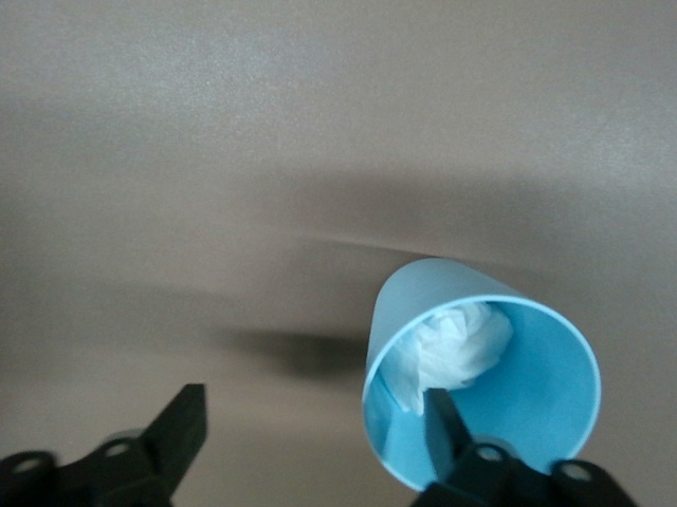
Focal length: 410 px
Where in the image do you see the cup, and how far from the camera (in cm)? -> (529, 392), 16.3cm
